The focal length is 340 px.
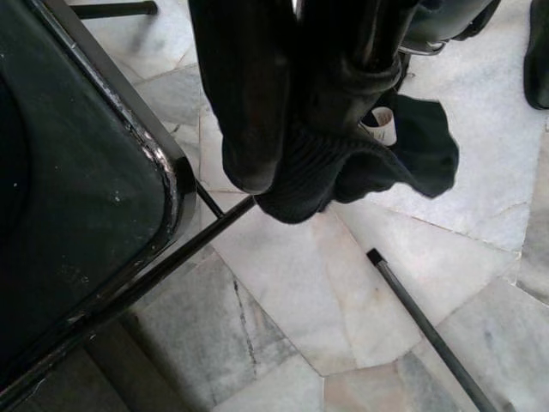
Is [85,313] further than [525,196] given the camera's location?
No

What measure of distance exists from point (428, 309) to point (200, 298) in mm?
462

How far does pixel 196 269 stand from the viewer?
0.72m

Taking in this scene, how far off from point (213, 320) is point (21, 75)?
0.57 m

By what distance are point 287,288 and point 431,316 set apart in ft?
0.93

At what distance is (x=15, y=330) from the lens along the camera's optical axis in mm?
335

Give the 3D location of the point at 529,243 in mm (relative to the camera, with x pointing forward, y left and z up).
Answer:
(612, -461, -59)

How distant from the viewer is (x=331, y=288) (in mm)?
680

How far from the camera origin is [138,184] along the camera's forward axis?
292 mm

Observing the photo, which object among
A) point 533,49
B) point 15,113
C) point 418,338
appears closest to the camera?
point 15,113

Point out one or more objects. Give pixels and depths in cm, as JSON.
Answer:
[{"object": "marble floor", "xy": [360, 300], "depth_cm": 67.4}, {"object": "black chair", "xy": [78, 190], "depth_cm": 29.9}]

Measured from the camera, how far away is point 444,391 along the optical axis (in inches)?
26.50

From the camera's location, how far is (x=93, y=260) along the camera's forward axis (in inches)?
12.22

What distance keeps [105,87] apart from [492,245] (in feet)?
2.17

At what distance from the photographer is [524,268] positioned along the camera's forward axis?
620 millimetres

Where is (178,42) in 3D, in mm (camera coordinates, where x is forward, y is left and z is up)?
(651, 185, 324)

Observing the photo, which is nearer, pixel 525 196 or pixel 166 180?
pixel 166 180

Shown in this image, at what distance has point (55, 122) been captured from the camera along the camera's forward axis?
290 millimetres
